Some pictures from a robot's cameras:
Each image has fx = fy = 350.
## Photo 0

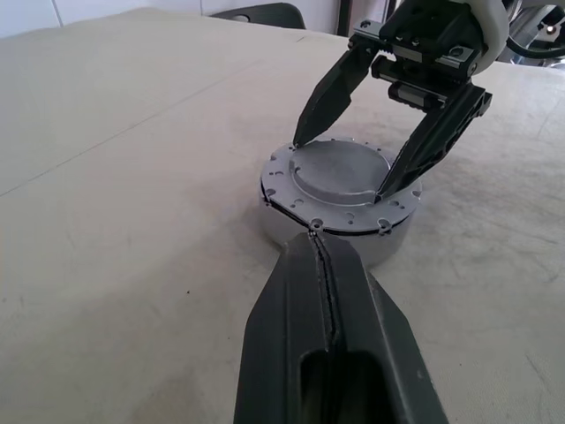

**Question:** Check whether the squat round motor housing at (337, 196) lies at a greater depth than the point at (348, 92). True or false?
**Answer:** False.

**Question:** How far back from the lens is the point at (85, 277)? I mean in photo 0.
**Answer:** About 18.3 cm.

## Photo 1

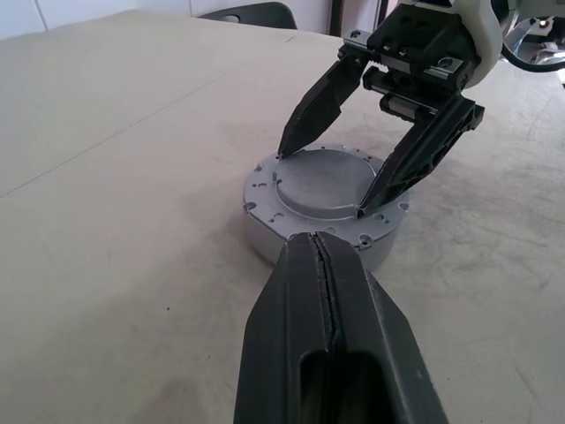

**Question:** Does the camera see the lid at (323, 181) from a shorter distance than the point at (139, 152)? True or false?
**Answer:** True.

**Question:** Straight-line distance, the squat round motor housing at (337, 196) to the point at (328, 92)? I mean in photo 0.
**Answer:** About 7.1 cm.

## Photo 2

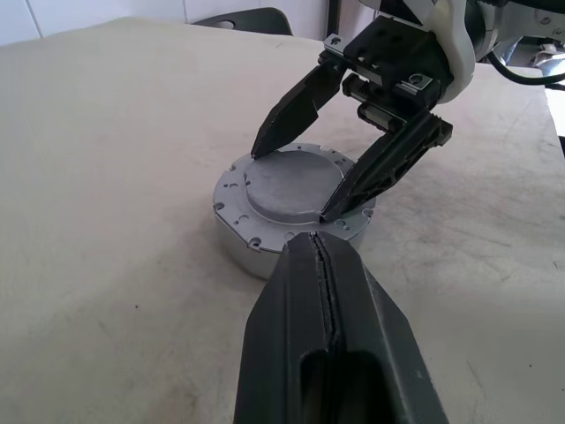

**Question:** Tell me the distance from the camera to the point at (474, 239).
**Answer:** About 23.0 cm.

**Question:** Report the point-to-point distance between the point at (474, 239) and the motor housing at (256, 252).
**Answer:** About 14.9 cm.

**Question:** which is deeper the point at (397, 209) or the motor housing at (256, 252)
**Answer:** The point at (397, 209).

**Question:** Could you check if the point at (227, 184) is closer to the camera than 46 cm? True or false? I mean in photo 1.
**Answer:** True.

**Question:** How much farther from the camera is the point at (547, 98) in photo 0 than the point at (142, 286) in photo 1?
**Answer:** 22.3 cm.

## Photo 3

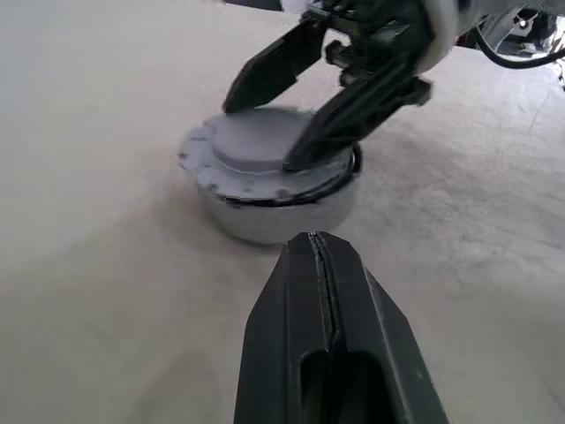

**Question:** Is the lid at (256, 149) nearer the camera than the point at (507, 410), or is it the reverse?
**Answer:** The point at (507, 410).

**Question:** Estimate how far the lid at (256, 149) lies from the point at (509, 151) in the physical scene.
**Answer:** About 23.9 cm.

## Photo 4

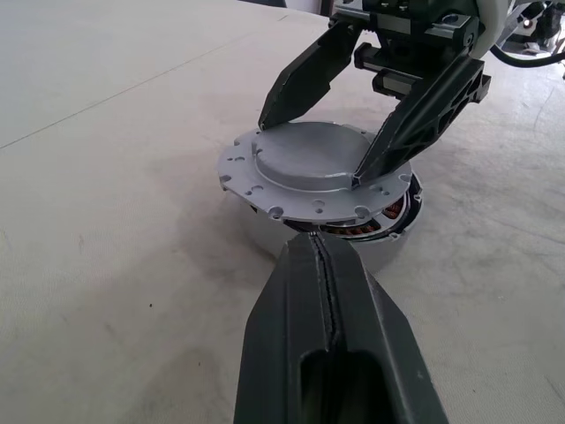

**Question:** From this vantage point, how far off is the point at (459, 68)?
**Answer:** About 14.2 cm.

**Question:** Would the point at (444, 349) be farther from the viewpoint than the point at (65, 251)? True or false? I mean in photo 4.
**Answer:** False.

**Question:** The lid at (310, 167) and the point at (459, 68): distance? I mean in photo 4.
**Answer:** About 7.3 cm.

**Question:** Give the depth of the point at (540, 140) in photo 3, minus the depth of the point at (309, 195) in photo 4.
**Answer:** 16.1 cm.

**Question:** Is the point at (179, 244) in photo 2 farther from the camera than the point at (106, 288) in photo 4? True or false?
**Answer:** True.

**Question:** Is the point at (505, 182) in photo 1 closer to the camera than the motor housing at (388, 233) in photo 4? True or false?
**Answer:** False.

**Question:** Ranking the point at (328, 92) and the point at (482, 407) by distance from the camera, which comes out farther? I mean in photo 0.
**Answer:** The point at (328, 92).

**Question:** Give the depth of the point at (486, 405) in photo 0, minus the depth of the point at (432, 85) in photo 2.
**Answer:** -2.8 cm.

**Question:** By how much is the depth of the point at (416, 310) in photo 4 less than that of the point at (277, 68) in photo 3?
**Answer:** 5.1 cm.

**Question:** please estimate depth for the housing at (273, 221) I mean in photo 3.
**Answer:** About 17.0 cm.

